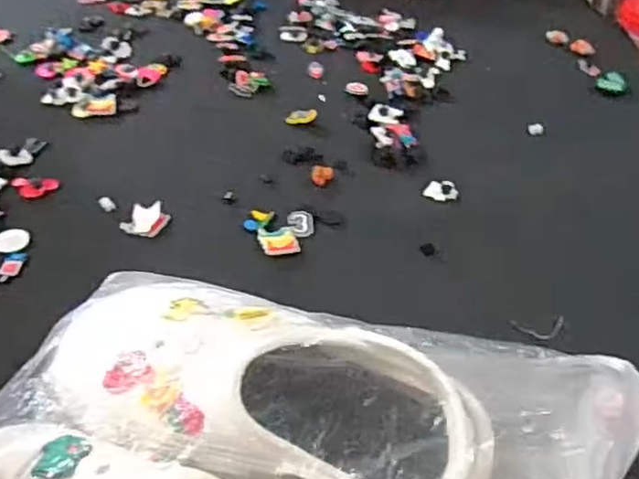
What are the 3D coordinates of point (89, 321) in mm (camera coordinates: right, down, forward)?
(-130, 46, 370)

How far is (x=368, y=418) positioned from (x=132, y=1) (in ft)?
2.351

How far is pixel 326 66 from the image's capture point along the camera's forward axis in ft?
2.422

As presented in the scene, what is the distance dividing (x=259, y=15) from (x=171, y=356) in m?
0.596

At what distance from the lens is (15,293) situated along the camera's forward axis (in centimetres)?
49.1

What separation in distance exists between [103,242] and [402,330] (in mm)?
286

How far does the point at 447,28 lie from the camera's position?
82.3cm

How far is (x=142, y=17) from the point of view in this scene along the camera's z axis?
0.806 metres

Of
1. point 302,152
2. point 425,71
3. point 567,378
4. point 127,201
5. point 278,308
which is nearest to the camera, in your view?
point 567,378

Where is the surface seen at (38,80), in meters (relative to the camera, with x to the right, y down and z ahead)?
(-0.298, -0.170, 0.702)

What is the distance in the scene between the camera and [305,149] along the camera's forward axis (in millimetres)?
625

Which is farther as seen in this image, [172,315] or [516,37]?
[516,37]

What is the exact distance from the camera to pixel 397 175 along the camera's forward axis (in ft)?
1.967

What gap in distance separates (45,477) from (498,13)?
786 millimetres

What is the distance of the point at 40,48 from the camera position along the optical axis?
2.420 feet

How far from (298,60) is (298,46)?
0.112 feet

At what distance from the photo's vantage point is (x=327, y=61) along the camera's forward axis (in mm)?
746

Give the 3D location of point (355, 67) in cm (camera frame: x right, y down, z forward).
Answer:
(4.2, -20.0, 73.9)

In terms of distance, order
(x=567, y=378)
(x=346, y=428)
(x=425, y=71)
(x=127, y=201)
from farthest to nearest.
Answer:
(x=425, y=71)
(x=127, y=201)
(x=567, y=378)
(x=346, y=428)

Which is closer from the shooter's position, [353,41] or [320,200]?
[320,200]

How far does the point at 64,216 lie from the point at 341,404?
353 millimetres

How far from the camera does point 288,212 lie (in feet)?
1.838

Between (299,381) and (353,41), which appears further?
(353,41)
